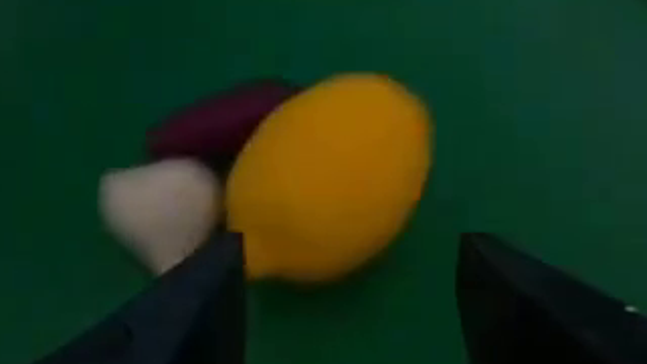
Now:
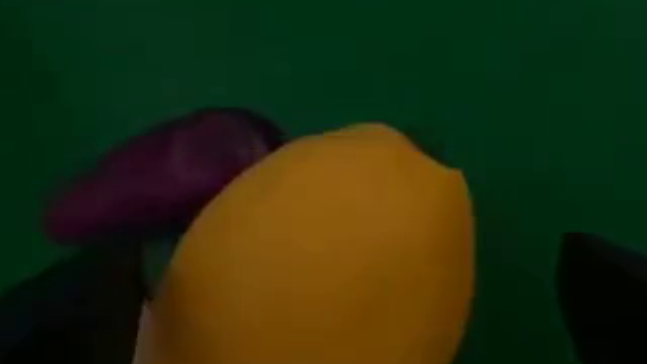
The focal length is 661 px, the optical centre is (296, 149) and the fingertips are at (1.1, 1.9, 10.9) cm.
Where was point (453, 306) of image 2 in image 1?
[415, 180]
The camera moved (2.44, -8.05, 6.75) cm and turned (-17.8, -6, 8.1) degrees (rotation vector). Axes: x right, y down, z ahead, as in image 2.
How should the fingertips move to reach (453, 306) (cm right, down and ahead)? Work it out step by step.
Same point in image 1: (415, 180)
Lens distortion: small
Corrected for the turn = (415, 180) rotated by (17.8, 6, -8.1) degrees = (483, -55)
Disparity in y = -55 − 306 = -361 px
Pixels from centre = -55 − 149 = -204 px
Depth = (focal length × move down − pixels from centre × move ahead) ÷ disparity = (661 × (-8.05) − (-204) × 6.75) ÷ (-361) = (-5321.05 − (-1377)) ÷ (-361) = -3944.05 ÷ (-361) = 10.9 cm
Right of the camera = (x − centre x) × depth ÷ focal length = (453 − 296) × 10.9 ÷ 661 = 2.6 cm
Down from the camera = (y − centre y) × depth ÷ focal length = (306 − 149) × 10.9 ÷ 661 = 2.6 cm
Offset = (right, down, depth) − fingertips = (2.6, 2.6, 10.9) − (1.1, 1.9, 10.9) = (1.5, 0.7, 0.0) cm
Would closing now pinch that exact spot? yes
